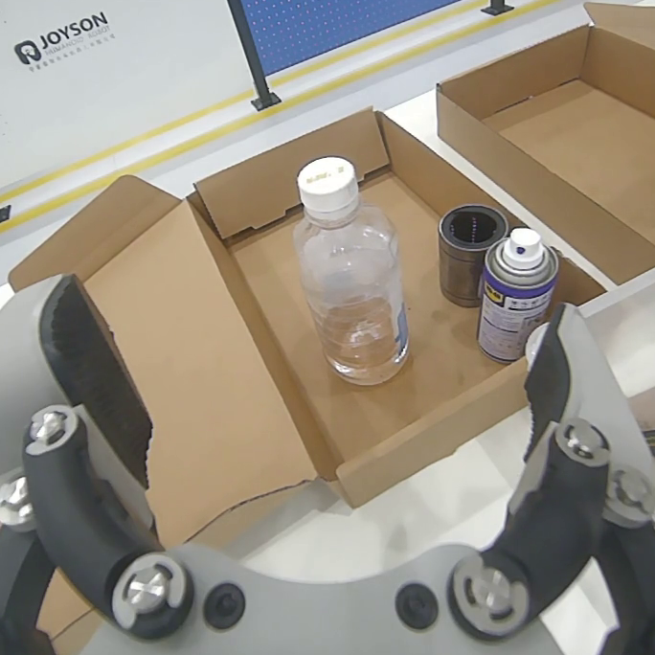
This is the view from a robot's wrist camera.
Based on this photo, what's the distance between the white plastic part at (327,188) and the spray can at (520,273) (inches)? 5.3 in
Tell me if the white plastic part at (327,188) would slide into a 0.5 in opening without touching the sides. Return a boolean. false
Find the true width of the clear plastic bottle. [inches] 2.2 in
